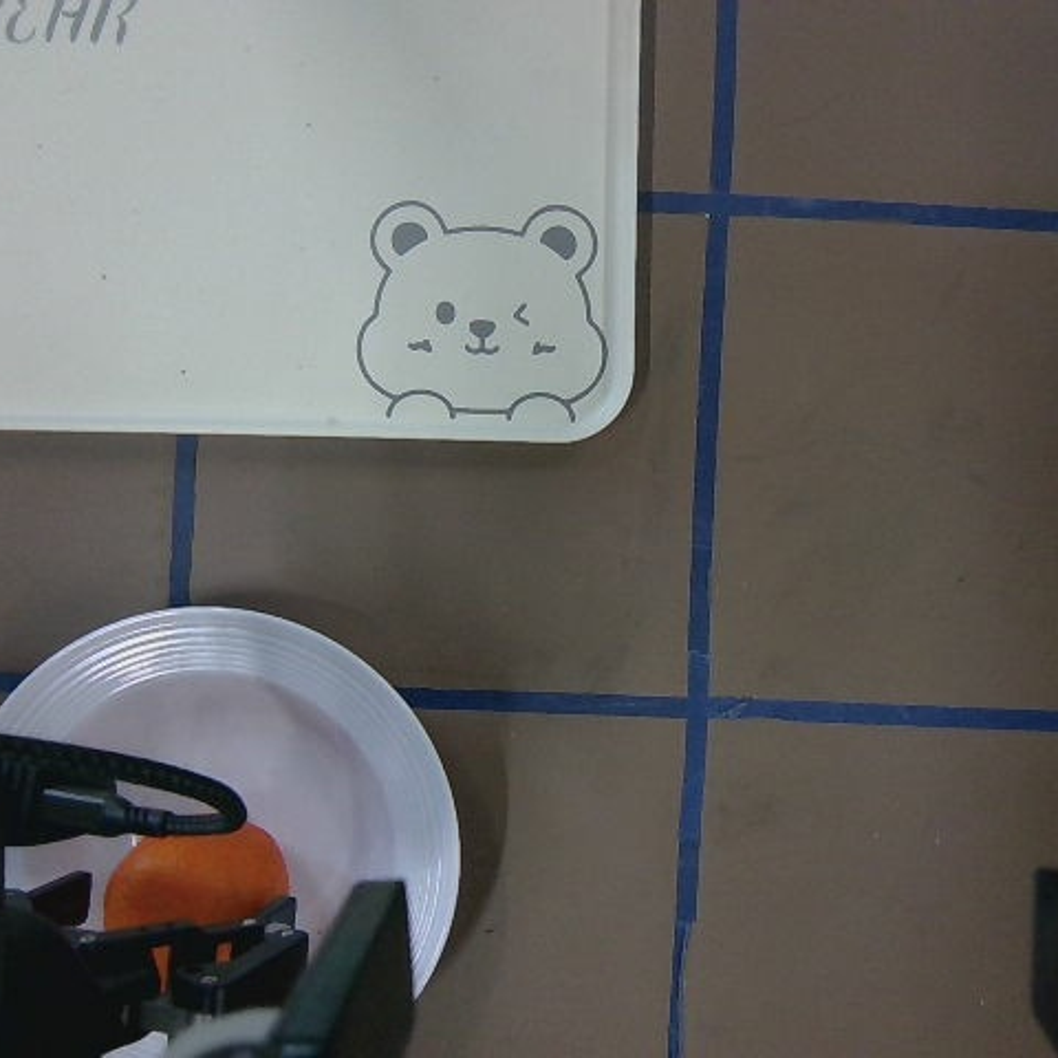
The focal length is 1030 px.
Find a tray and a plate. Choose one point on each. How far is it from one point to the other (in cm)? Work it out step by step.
Tray: at (221, 214), depth ≈ 47.9 cm
Plate: at (241, 695), depth ≈ 46.5 cm
Difference in the image plane ≈ 22.3 cm
Depth difference = 47.9 - 46.5 = 1.4 cm
Distance = sqrt(difference in the image plane^2 + depth difference^2) = sqrt(22.3^2 + 1.4^2) = 22.3 cm
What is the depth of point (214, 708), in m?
0.47
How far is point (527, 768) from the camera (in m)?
0.49
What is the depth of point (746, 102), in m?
0.49
